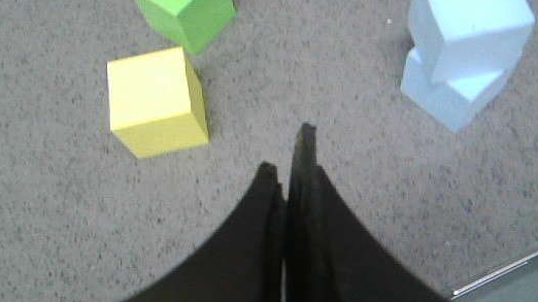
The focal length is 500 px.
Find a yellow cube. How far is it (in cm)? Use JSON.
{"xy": [156, 94], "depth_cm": 38.0}
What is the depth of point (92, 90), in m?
0.461
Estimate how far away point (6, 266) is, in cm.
38.8
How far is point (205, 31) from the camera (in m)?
0.463
